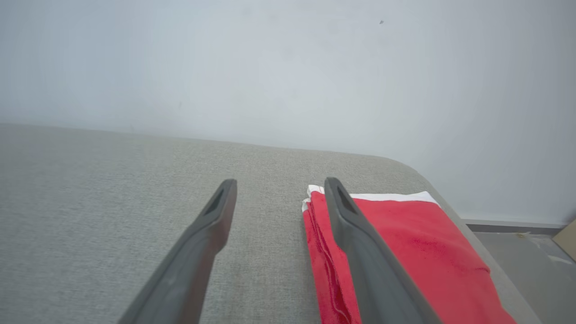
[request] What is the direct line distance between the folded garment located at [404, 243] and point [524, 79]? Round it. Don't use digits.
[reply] fifty-seven centimetres
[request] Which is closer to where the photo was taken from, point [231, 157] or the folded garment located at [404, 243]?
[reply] the folded garment located at [404, 243]
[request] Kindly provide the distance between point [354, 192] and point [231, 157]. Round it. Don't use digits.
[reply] nineteen centimetres
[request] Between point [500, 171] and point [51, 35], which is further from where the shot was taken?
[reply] point [500, 171]
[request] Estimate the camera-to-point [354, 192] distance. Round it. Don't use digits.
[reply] twenty-nine centimetres
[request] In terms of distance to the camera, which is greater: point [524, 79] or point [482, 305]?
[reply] point [524, 79]
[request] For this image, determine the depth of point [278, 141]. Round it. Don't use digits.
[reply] fifty-two centimetres
